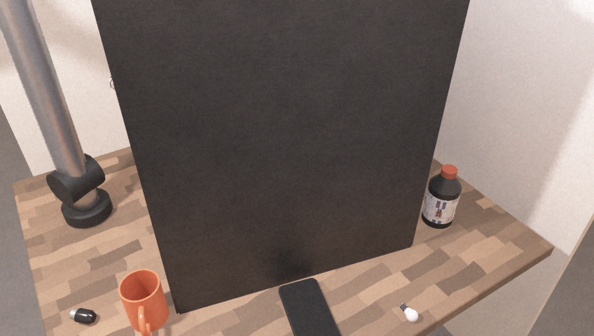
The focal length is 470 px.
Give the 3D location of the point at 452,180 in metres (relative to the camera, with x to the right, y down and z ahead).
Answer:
(0.302, 0.024, 0.911)

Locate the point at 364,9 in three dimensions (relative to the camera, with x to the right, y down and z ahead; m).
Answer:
(0.083, -0.195, 0.578)

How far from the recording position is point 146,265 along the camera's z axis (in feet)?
2.937

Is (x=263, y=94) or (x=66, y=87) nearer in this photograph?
(x=263, y=94)

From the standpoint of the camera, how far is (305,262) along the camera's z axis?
84.6 cm

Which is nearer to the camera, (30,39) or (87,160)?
(30,39)

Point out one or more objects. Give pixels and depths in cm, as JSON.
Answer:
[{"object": "plug", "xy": [83, 316], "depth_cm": 78.4}, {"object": "bottle", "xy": [442, 198], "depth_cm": 92.0}, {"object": "bulb", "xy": [409, 313], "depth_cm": 79.5}, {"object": "mug", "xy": [147, 306], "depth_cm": 74.7}]

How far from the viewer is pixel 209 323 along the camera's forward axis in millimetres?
800

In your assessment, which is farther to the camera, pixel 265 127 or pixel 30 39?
pixel 30 39

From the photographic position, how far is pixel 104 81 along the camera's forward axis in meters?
1.805

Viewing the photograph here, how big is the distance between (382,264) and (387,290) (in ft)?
0.200

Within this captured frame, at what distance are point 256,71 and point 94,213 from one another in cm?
56.4

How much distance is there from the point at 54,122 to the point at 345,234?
0.550m

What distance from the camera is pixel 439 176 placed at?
0.924m

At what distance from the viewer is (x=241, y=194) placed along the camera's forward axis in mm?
693

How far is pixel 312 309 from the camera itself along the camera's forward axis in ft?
2.666

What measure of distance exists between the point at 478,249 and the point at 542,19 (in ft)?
1.484

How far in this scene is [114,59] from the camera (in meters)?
0.511
